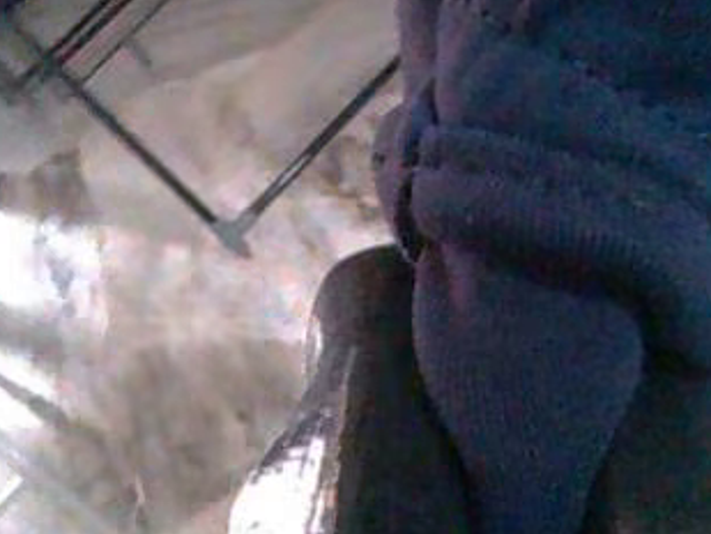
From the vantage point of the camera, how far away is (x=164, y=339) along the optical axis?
1.24 metres

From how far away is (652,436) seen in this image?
2.38 inches

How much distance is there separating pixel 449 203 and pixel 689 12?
0.02m

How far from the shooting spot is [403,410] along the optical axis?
0.06 metres

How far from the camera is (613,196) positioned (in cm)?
6.4

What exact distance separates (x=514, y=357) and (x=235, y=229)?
3.965ft

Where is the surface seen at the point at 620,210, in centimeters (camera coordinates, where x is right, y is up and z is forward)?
(1.8, 0.4, 6.3)

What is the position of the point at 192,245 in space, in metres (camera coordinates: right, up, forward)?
(-0.227, 0.031, 1.324)

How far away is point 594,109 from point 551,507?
0.091 ft

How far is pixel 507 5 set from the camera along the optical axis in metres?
0.07

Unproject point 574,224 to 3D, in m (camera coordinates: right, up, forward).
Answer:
(0.015, 0.003, 0.063)

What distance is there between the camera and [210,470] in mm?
1081

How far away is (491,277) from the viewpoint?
0.211ft

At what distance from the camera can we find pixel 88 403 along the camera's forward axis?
123.2cm

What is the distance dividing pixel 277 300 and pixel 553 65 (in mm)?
1130

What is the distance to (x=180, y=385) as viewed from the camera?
1178 millimetres

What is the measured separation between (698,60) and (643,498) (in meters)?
0.03
